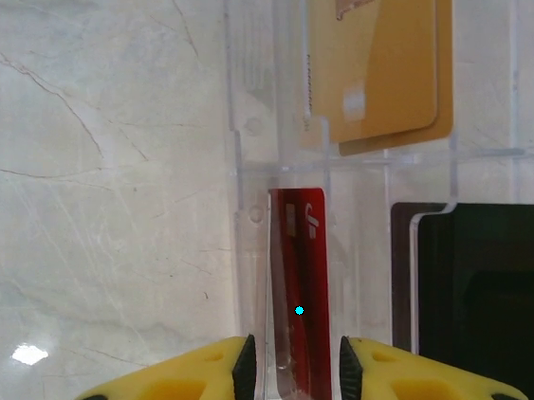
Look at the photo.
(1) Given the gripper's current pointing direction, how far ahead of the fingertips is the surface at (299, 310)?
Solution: approximately 1.2 inches
